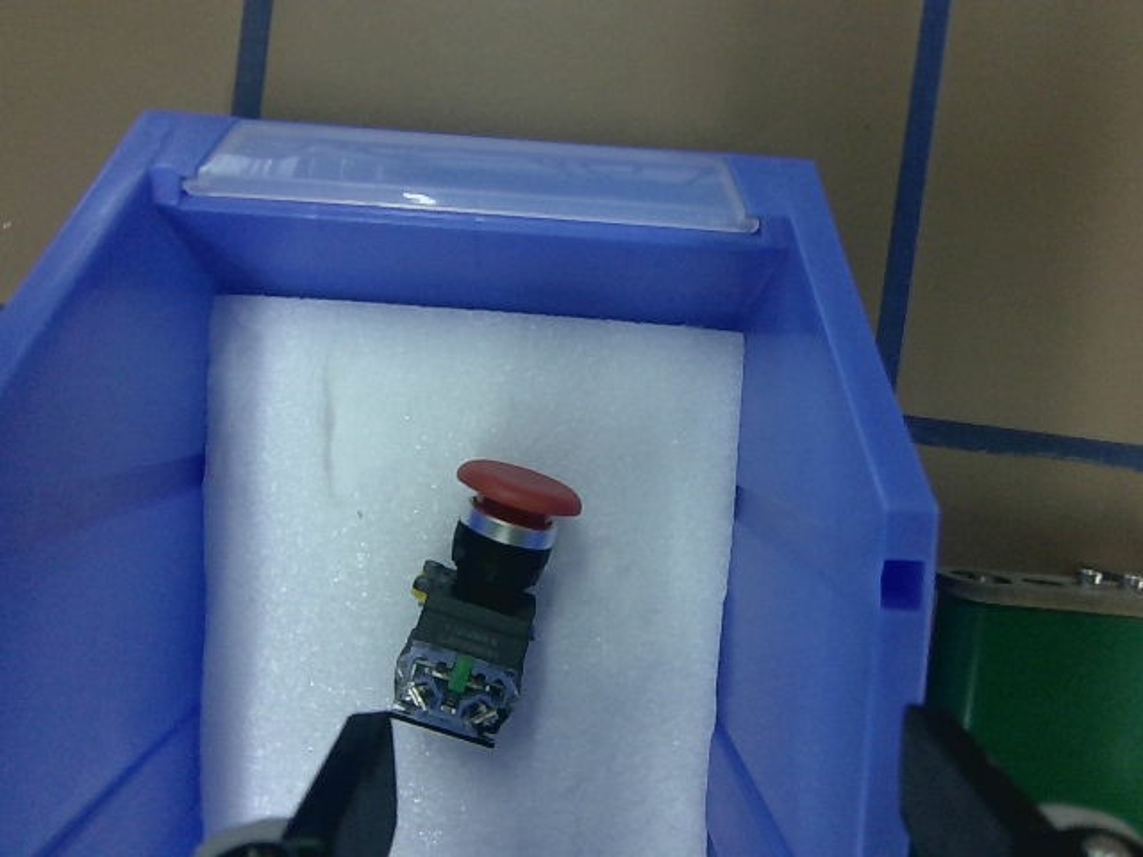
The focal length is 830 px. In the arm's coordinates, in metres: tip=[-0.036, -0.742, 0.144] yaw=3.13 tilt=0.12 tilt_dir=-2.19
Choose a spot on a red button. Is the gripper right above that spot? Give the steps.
Red button: at (522, 490)
Spot straight below the gripper: (594, 600)
Error right in the picture ~ -0.022 m
Error up in the picture ~ 0.040 m
Picture right, in the arm's axes = (cos(yaw), sin(yaw)) = (cos(3.13), sin(3.13)) = (-1.000, 0.012)
Picture up, in the arm's axes = (-sin(yaw), cos(yaw)) = (-0.012, -1.000)
Move = error right * picture right + error up * picture up = -0.022 * (-1.000, 0.012) + 0.040 * (-0.012, -1.000) = (0.022, -0.040) m
Goal = tip + move = (-0.036, -0.742) + (0.022, -0.040) = (-0.014, -0.782) m
Distance to move = sqrt(0.022**2 + (-0.040)**2) = 0.046 m
Lined up (within 0.02 m)? 0.046 >= 0.02, so no
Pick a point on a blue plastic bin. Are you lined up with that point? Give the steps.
Blue plastic bin: at (104, 325)
Spot straight below the gripper: (594, 600)
Error right in the picture ~ -0.125 m
Error up in the picture ~ 0.086 m
Picture right, in the arm's axes = (cos(yaw), sin(yaw)) = (cos(3.13), sin(3.13)) = (-1.000, 0.012)
Picture up, in the arm's axes = (-sin(yaw), cos(yaw)) = (-0.012, -1.000)
Move = error right * picture right + error up * picture up = -0.125 * (-1.000, 0.012) + 0.086 * (-0.012, -1.000) = (0.124, -0.087) m
Goal = tip + move = (-0.036, -0.742) + (0.124, -0.087) = (0.088, -0.829) m
Distance to move = sqrt(0.124**2 + (-0.087)**2) = 0.151 m
Lined up (within 0.02 m)? 0.151 >= 0.02, so no
